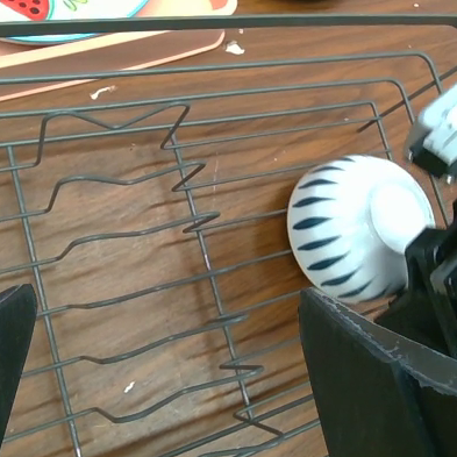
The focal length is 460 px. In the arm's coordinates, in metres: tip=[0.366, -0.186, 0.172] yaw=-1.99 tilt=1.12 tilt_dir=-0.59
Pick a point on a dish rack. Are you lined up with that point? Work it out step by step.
Dish rack: pixel (159, 23)
Spot straight below the gripper: (94, 318)
Offset right in the picture ≈ 0.009 m
Offset up in the picture ≈ 0.144 m
Picture right, in the arm's axes = (cos(yaw), sin(yaw)) = (cos(-1.99), sin(-1.99)) = (-0.407, -0.913)
Picture up, in the arm's axes = (-sin(yaw), cos(yaw)) = (0.913, -0.407)
Move = offset right · picture right + offset up · picture up = 0.009 · (-0.407, -0.913) + 0.144 · (0.913, -0.407) = (0.128, -0.067) m
Target = tip + move = (0.366, -0.186) + (0.128, -0.067) = (0.494, -0.253) m
Length of the move = √(0.128² + (-0.067)²) = 0.144 m
Lined up (within 0.02 m)? 0.144 ≥ 0.02, so no
